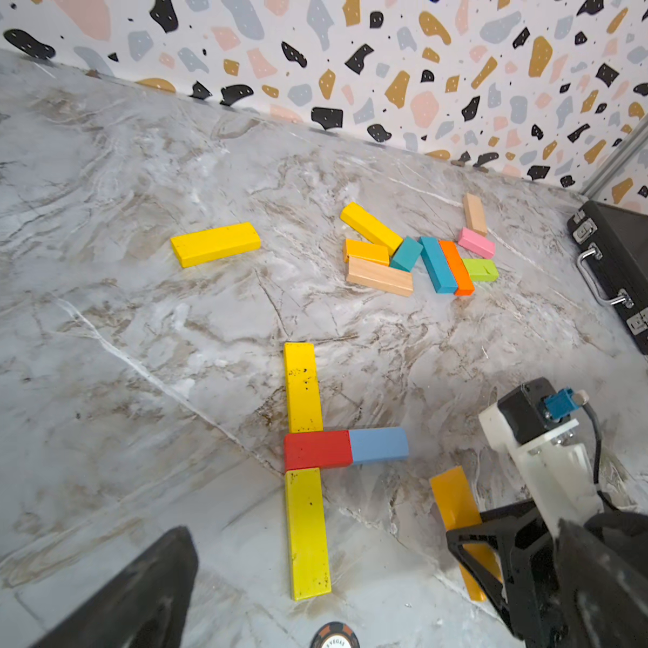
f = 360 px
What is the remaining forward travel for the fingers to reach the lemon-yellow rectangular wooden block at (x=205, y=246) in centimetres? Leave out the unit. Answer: 33.1
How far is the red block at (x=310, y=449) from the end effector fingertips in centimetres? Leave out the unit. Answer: 24.0
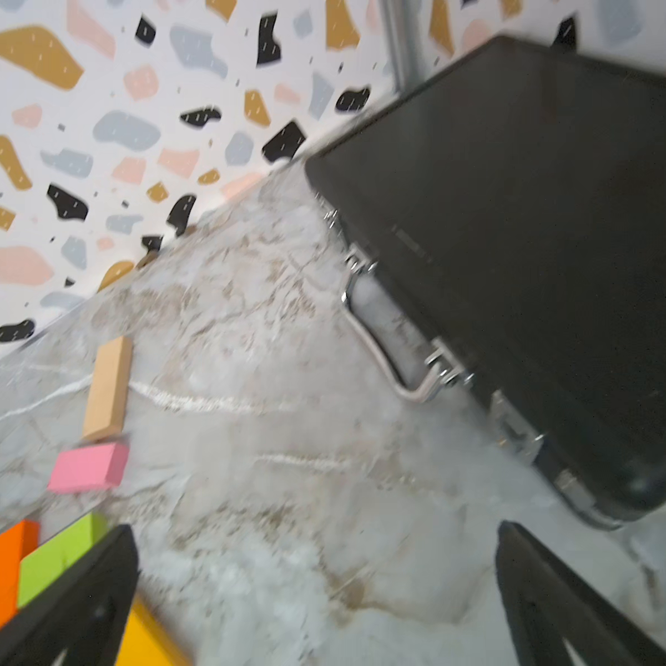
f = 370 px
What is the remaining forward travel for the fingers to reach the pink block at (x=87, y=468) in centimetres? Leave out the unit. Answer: 14.9
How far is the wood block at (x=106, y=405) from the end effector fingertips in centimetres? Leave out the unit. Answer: 28.6
